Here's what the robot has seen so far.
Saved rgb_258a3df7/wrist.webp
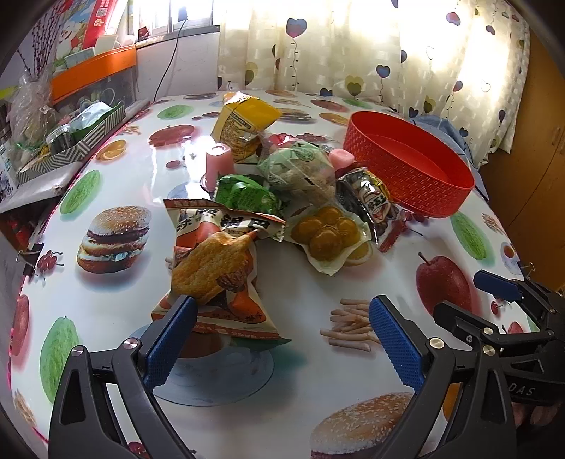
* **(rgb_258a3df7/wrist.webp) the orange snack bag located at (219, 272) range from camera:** 11.6 cm
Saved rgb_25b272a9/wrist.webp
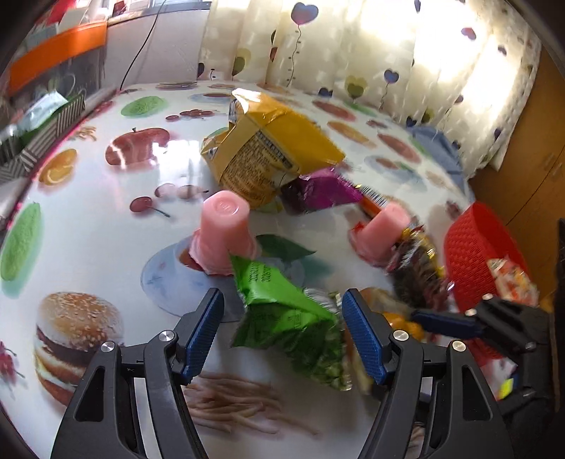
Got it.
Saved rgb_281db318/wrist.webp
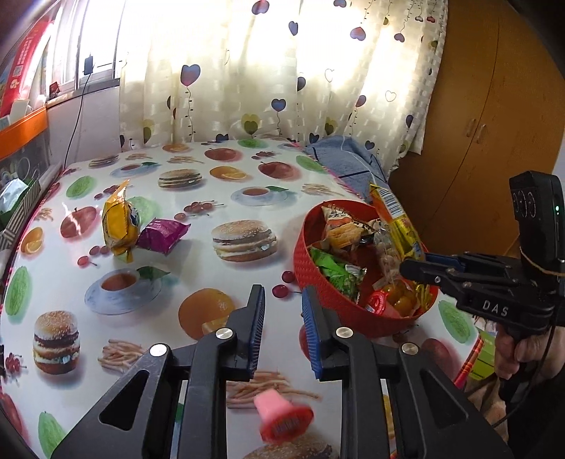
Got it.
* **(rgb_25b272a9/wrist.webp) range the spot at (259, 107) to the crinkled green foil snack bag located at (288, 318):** 13.1 cm
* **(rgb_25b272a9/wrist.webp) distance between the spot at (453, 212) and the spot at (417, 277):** 24.5 cm
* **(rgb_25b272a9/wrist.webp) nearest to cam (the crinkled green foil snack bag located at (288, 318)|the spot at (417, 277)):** The crinkled green foil snack bag located at (288, 318)
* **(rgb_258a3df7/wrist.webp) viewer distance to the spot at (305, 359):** 12.9 cm
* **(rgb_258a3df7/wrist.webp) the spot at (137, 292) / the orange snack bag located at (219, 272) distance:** 9.0 cm
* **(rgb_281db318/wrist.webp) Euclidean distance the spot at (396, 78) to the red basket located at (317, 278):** 92.6 cm
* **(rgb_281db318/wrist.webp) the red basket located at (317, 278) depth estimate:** 22.4 cm
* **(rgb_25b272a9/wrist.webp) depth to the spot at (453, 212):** 27.7 cm
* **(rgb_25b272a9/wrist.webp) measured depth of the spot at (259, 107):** 12.8 cm
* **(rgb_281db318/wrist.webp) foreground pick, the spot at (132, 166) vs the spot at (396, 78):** The spot at (132, 166)
